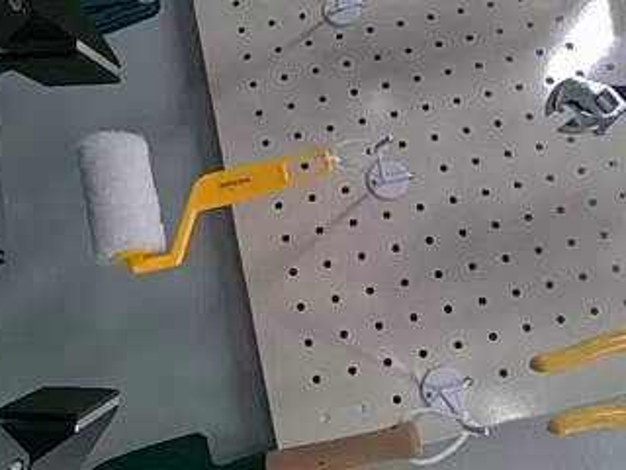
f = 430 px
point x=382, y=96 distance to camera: 399 millimeters.
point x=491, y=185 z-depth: 375 millimeters.
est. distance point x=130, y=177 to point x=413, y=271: 231 millimeters.
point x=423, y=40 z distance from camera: 410 millimeters.
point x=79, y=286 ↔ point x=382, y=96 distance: 331 millimeters.
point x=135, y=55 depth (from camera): 431 millimeters.
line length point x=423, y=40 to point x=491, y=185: 159 millimeters.
